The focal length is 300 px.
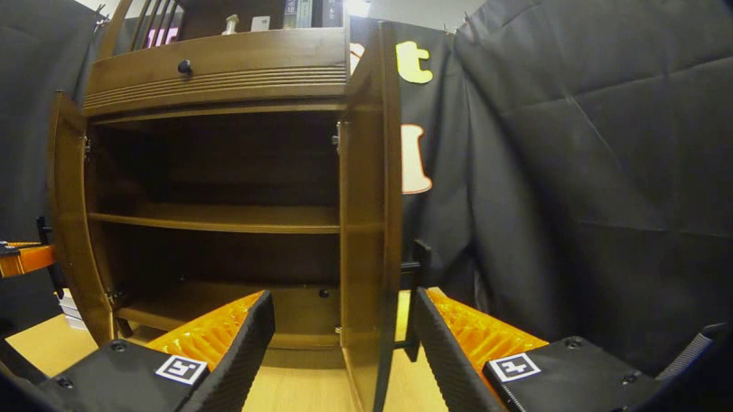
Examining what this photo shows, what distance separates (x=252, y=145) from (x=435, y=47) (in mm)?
1187

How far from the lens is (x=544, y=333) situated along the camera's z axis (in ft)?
2.45

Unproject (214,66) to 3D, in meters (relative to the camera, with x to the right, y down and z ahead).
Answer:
(-0.269, -0.276, 0.409)

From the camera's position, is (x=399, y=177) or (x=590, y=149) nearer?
(x=399, y=177)

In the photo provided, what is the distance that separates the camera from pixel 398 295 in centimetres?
19.8

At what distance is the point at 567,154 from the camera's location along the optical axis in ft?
2.12

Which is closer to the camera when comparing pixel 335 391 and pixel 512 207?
pixel 335 391

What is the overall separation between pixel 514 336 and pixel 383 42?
0.676 feet

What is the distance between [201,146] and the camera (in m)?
0.74

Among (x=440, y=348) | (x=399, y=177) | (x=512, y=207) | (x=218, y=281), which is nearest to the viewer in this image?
(x=440, y=348)

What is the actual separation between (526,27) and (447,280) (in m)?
1.23

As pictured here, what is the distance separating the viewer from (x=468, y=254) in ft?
4.03

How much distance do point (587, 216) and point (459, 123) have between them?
0.85m

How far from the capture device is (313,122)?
0.58 m

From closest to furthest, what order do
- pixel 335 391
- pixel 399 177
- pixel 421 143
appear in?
pixel 399 177, pixel 335 391, pixel 421 143

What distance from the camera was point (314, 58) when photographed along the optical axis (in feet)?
1.41

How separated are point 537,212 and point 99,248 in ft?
4.07

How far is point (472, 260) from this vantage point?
1.21 m

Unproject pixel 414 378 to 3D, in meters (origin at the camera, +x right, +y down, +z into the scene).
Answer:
(0.110, 0.426, 0.522)

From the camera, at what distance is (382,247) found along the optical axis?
197 millimetres

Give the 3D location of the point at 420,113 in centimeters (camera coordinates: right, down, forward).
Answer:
(25.9, -48.1, 127.0)

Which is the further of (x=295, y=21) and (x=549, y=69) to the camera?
(x=549, y=69)

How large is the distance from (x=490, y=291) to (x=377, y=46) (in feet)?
3.75
